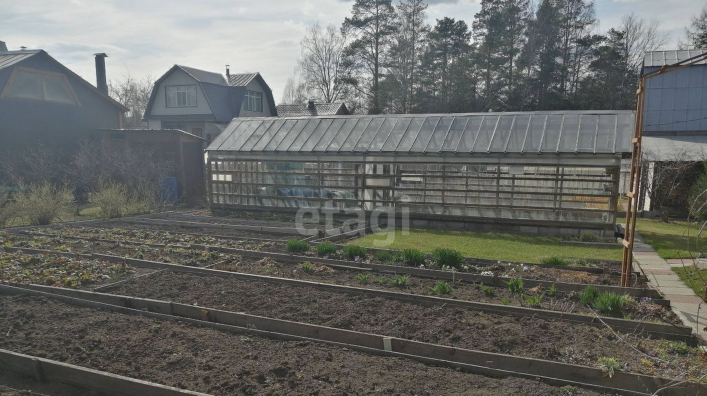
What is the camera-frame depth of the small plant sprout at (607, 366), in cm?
424.2
